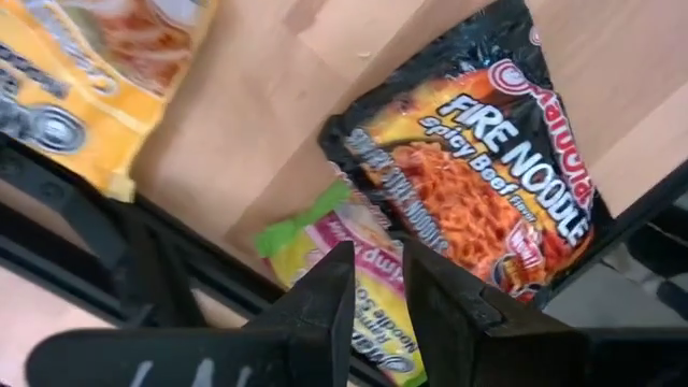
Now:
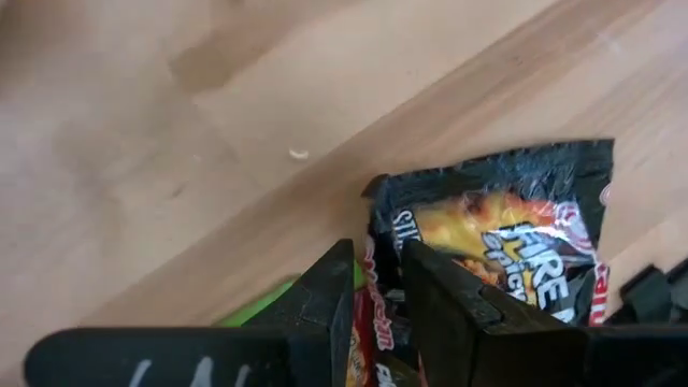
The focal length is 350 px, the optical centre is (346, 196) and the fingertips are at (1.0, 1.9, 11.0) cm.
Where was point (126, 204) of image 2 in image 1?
[277, 107]
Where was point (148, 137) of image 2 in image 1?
[280, 65]
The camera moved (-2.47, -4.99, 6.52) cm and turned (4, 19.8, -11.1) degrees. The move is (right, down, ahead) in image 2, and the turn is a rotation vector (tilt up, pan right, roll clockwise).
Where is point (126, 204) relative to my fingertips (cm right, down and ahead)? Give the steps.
In image 1: (277, 107)
Lens distortion: small
With the camera's turn undone = (277, 107) rotated by (-4, -19.8, 11.1) degrees = (159, 97)
Disparity in y = 97 - 204 = -107 px
Pixels from centre = 97 - 196 = -99 px
Depth = (focal length × move down - pixels from centre × move ahead) / disparity = (350 × (-4.99) - (-99) × 6.52) / (-107) = (-1746.5 - (-645.48)) / (-107) = -1101.02 / (-107) = 10.3 cm
Right of the camera = (x - centre x) × depth / focal length = (126 - 346) × 10.3 / 350 = -6.5 cm
Down from the camera = (y - centre y) × depth / focal length = (204 - 196) × 10.3 / 350 = 0.2 cm
From the fingertips = (right, down, depth) - fingertips = (-6.5, 0.2, 10.3) - (1.0, 1.9, 11.0) = (-7.5, -1.7, -0.7) cm
If I closed now, would that point be between the fingertips? no
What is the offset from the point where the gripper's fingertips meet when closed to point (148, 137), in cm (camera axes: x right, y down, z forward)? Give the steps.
In image 1: (280, 65)
Lens distortion: small
With the camera's turn undone = (280, 65) rotated by (-4, -19.8, 11.1) degrees = (173, 55)
Disparity in y = 55 - 137 = -82 px
Pixels from centre = 55 - 196 = -141 px
Depth = (focal length × move down - pixels from centre × move ahead) / disparity = (350 × (-4.99) - (-141) × 6.52) / (-82) = (-1746.5 - (-919.32)) / (-82) = -827.18 / (-82) = 10.1 cm
Right of the camera = (x - centre x) × depth / focal length = (148 - 346) × 10.1 / 350 = -5.7 cm
Down from the camera = (y - centre y) × depth / focal length = (137 - 196) × 10.1 / 350 = -1.7 cm
From the fingertips = (right, down, depth) - fingertips = (-5.7, -1.7, 10.1) - (1.0, 1.9, 11.0) = (-6.7, -3.6, -0.9) cm
If I closed now, would that point be between the fingertips? no
